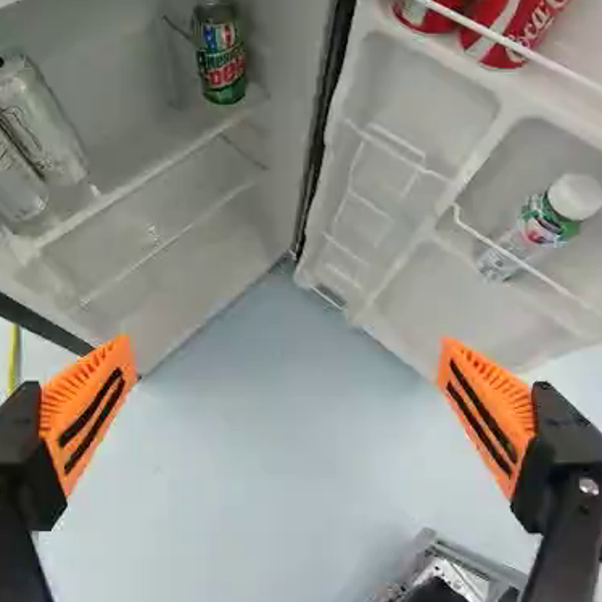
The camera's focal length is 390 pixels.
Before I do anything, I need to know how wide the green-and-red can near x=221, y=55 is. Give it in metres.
0.064 m
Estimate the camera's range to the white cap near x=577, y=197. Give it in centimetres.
That's 32.6 cm.
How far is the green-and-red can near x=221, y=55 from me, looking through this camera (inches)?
Close to 19.0 in.
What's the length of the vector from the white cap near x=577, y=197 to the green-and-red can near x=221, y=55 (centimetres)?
It comes to 41.8 cm.
